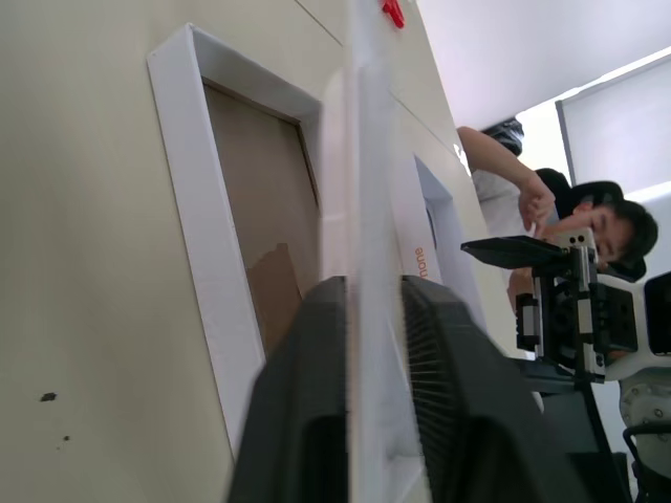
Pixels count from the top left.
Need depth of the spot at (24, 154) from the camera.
approximately 3.9 inches
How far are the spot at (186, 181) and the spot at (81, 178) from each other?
approximately 1.3 inches
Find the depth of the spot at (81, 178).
approximately 4.3 inches
